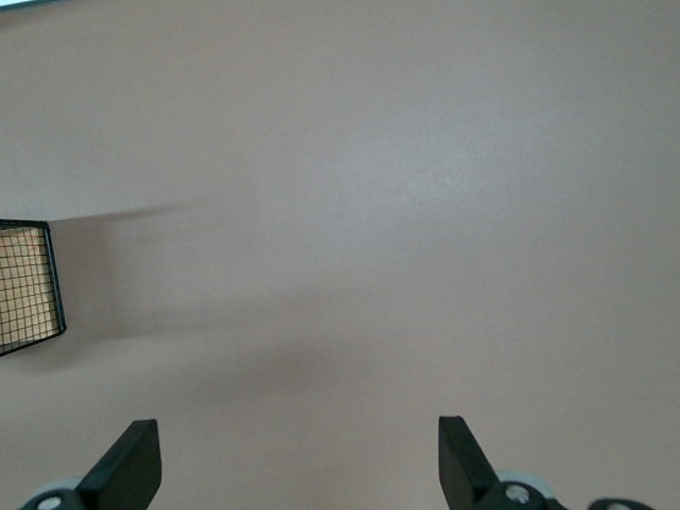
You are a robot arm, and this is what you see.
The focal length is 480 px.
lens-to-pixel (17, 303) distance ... 23.3 inches
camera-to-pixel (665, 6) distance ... 23.7 inches
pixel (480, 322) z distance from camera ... 25.0 inches
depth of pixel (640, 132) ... 24.2 inches
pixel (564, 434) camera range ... 25.2 inches
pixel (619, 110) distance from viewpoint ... 24.1 inches
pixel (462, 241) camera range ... 24.8 inches
